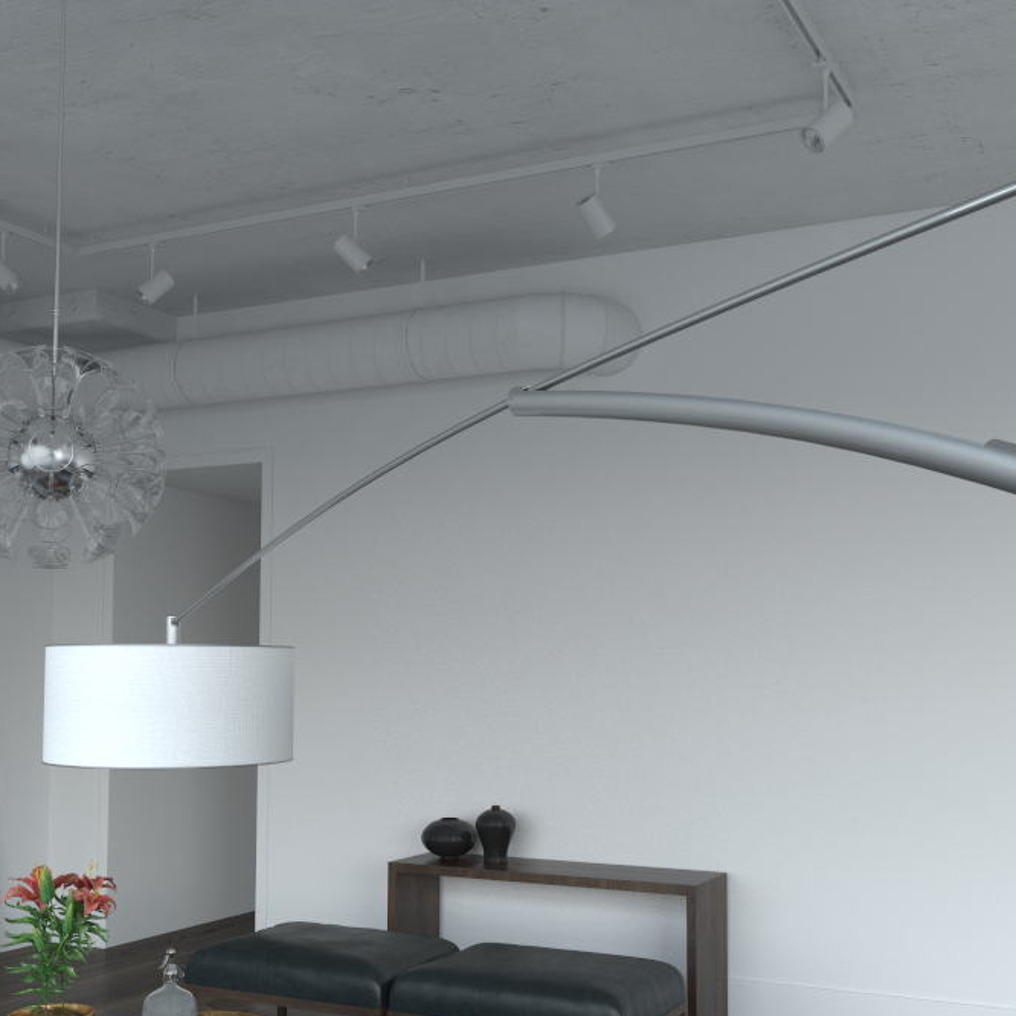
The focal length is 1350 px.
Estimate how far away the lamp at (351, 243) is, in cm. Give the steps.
Edges: (352, 207), (368, 268)
True span ≈ 23.2 cm
Apparent span = √((368 − 352)² + (268 − 207)²) = 63 px
Depth = focal length × true span / apparent span = 1350 × 23.2 / 63 = 497.1 cm
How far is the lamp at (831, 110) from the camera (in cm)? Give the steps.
Edges: (828, 65), (807, 148)
True span ≈ 24.3 cm
Apparent span = √((828 − 807)² + (148 − 65)²) = 86 px
Depth = focal length × true span / apparent span = 1350 × 24.3 / 86 = 381.5 cm
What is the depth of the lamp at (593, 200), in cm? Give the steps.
Edges: (592, 166), (610, 234)
True span ≈ 23.8 cm
Apparent span = √((610 − 592)² + (234 − 166)²) = 70 px
Depth = focal length × true span / apparent span = 1350 × 23.8 / 70 = 459.0 cm
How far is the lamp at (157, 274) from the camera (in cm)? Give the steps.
Edges: (157, 244), (141, 299)
True span ≈ 23.1 cm
Apparent span = √((157 − 141)² + (299 − 244)²) = 57 px
Depth = focal length × true span / apparent span = 1350 × 23.1 / 57 = 547.1 cm
